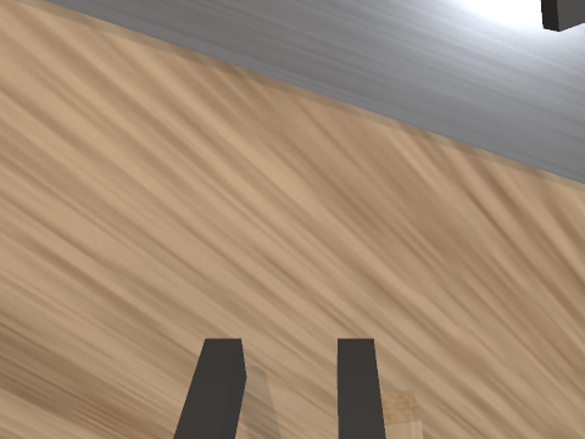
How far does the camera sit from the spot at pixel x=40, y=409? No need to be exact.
Its depth is about 15 cm.
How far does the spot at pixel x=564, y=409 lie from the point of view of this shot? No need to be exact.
About 15 cm.
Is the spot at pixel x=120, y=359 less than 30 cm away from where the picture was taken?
Yes.
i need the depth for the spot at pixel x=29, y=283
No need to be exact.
13 cm.
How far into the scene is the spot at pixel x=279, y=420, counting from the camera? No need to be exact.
Depth: 15 cm.
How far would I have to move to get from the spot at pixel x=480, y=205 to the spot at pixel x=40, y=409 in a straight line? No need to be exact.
~15 cm
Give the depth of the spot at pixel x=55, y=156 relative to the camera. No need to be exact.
The depth is 11 cm.
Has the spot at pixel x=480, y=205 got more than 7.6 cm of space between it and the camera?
Yes.
